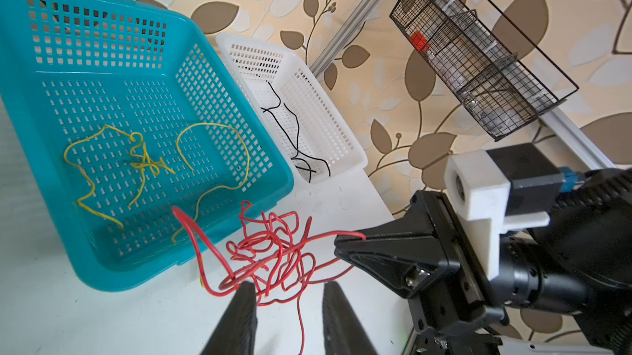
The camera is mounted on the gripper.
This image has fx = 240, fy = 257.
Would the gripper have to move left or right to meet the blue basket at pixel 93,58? left
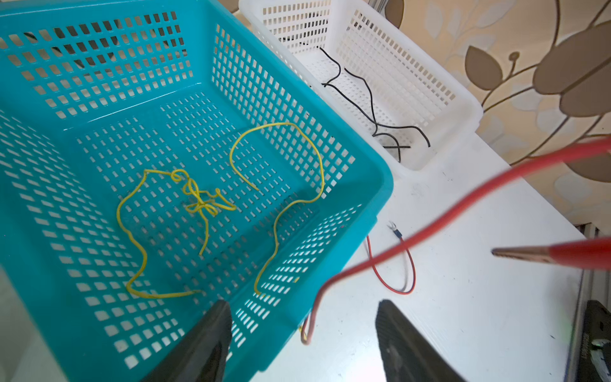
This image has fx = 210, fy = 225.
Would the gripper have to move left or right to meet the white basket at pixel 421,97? right
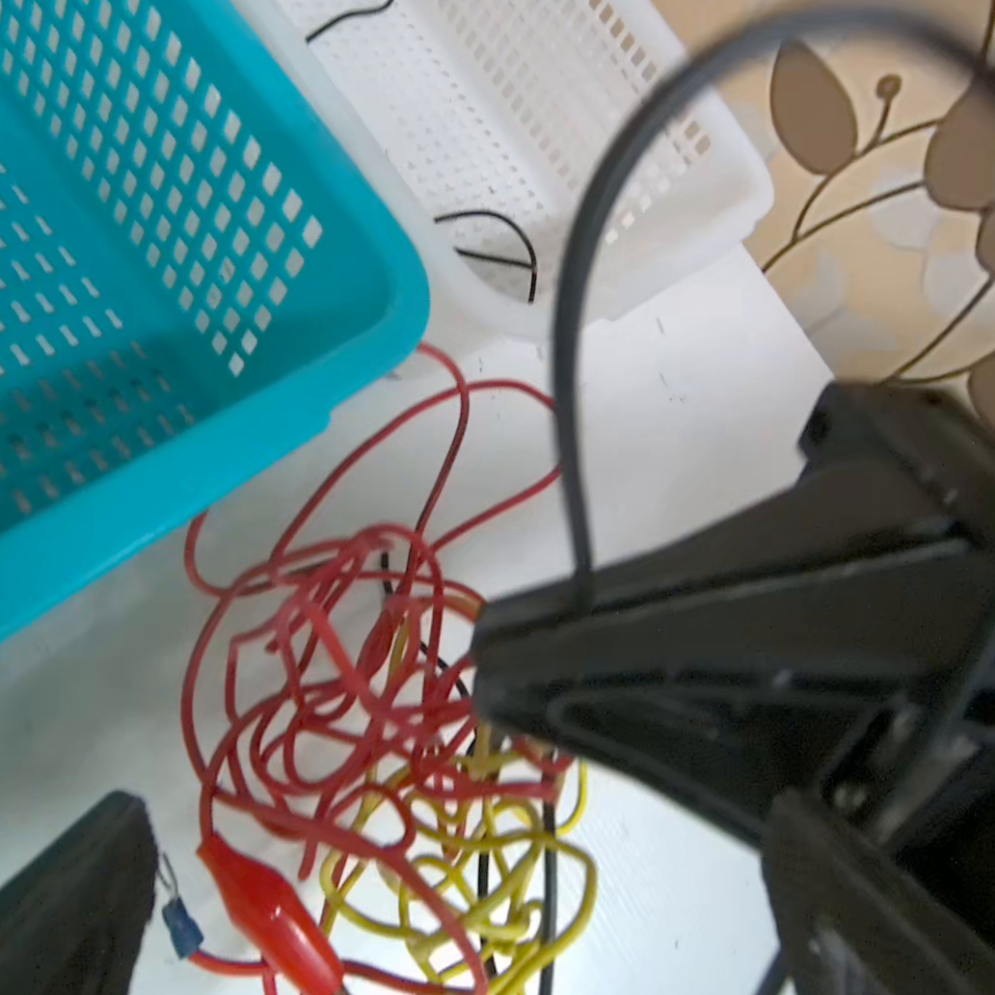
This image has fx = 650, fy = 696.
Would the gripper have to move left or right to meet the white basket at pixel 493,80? right
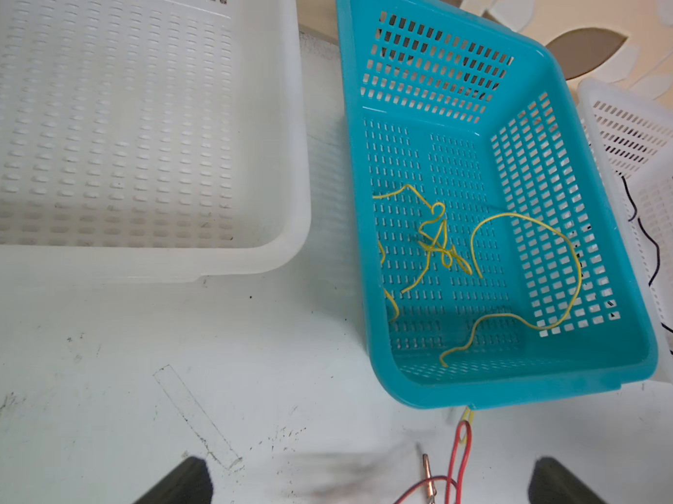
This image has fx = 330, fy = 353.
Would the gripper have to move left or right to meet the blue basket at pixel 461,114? right
